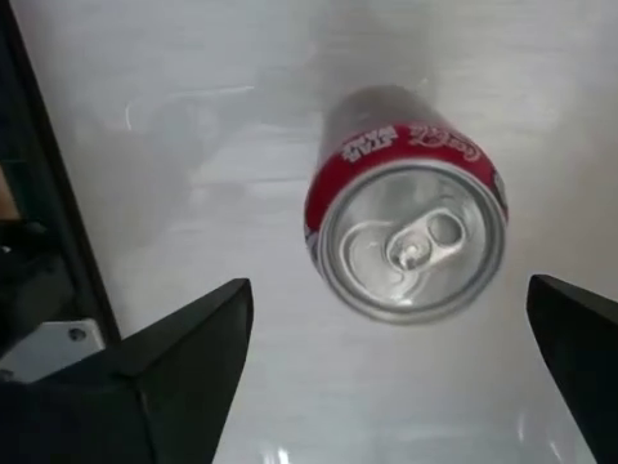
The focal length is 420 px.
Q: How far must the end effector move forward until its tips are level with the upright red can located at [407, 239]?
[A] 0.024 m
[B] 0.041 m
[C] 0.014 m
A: [A] 0.024 m
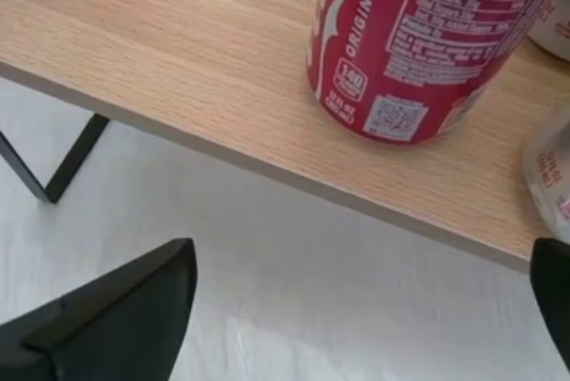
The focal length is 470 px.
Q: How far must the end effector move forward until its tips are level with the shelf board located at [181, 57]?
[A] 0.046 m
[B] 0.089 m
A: [B] 0.089 m
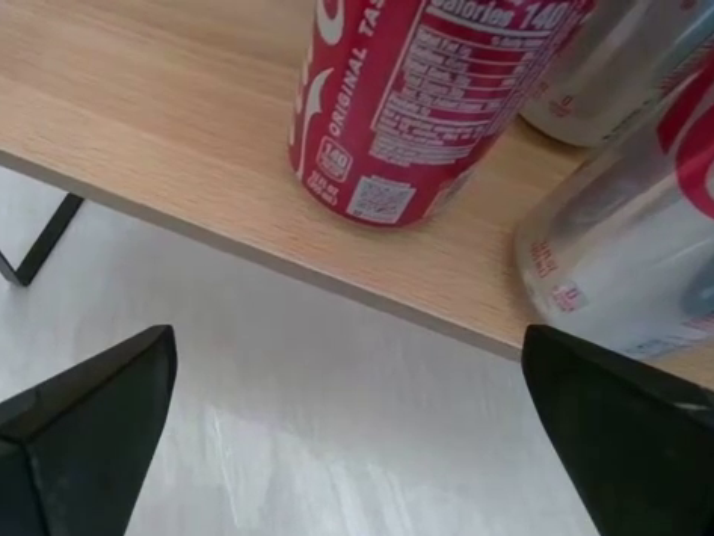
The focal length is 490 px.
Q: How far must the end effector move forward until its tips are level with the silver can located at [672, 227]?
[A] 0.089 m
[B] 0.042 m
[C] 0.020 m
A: [C] 0.020 m
